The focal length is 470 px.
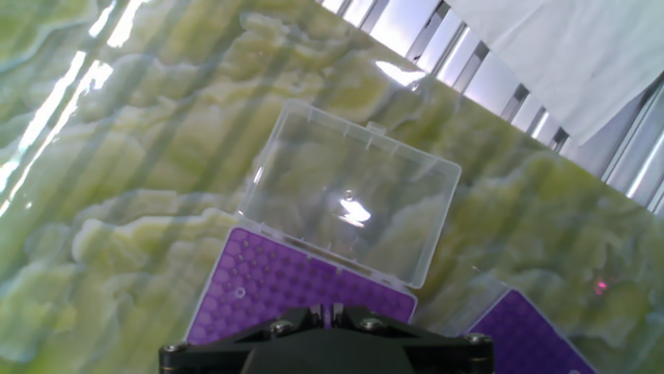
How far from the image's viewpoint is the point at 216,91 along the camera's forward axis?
329 millimetres

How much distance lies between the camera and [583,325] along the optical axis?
0.329 meters

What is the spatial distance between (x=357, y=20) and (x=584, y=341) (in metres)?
0.276

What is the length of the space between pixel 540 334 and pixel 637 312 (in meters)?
0.100

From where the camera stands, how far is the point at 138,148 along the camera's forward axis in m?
0.327

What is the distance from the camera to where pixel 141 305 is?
324mm

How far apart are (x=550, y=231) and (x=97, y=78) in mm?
335

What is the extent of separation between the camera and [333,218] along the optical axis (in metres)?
0.328

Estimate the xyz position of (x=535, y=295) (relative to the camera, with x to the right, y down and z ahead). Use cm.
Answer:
(14.1, 7.9, 33.0)

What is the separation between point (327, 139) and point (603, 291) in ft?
0.725

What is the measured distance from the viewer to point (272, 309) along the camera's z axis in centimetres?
28.0

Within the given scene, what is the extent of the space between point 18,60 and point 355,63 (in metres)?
0.235

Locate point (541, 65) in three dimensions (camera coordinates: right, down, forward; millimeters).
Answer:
(147, -83, 335)

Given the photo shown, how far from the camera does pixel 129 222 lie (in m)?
0.325

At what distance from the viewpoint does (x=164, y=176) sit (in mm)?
327

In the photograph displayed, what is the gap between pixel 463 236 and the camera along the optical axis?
33.0cm

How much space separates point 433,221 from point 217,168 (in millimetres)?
156

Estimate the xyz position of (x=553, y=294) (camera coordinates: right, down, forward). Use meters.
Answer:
(0.153, 0.078, 0.330)
